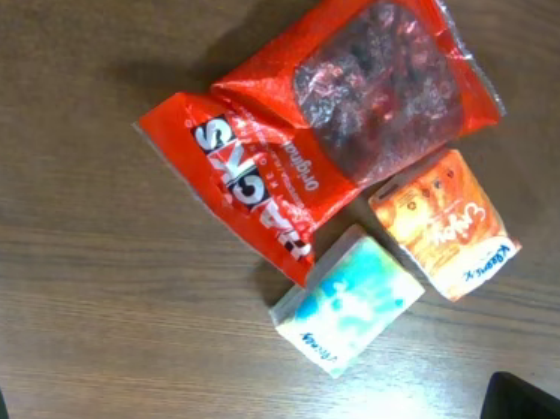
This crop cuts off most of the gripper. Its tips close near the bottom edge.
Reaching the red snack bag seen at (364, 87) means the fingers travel 6 cm to the right, 3 cm up and 17 cm forward.
